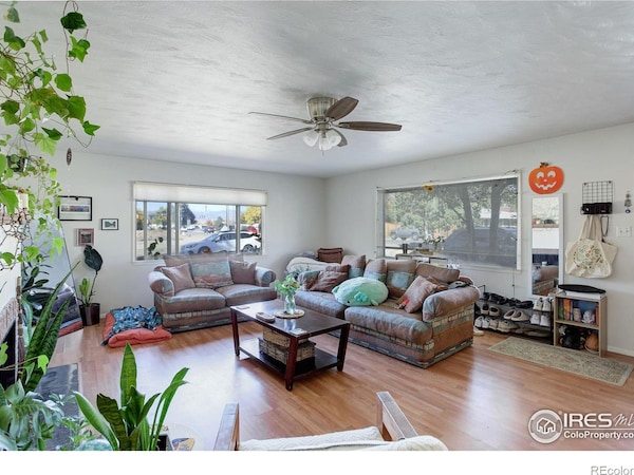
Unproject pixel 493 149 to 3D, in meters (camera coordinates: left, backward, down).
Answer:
(-2.38, -4.50, -1.18)

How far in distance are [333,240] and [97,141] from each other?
4.44 metres

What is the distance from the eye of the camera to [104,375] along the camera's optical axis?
9.89 feet

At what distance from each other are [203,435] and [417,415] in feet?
4.78

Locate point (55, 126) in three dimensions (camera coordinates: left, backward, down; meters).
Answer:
(2.44, -3.17, -1.04)

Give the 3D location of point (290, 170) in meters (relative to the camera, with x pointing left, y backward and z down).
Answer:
(0.50, -6.27, -1.25)

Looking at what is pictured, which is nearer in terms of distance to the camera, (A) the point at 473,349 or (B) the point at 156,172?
(A) the point at 473,349

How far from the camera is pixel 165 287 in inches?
169

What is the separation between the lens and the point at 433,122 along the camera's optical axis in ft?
11.0

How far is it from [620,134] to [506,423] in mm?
3197

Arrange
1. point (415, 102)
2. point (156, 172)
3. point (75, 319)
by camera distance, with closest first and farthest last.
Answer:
point (415, 102) < point (75, 319) < point (156, 172)

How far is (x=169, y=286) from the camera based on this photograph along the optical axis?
4319mm

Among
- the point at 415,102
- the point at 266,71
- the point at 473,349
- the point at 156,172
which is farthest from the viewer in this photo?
the point at 156,172

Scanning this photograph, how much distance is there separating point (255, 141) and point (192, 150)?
1027 mm

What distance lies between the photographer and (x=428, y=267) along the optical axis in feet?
13.4

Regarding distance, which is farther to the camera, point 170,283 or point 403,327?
point 170,283

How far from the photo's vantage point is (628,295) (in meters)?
3.44

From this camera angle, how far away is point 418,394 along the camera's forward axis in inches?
105

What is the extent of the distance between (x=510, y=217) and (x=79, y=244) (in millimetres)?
5886

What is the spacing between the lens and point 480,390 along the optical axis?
2.73 m

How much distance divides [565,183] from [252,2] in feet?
12.9

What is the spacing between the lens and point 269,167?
590 centimetres

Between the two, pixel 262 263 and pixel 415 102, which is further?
pixel 262 263
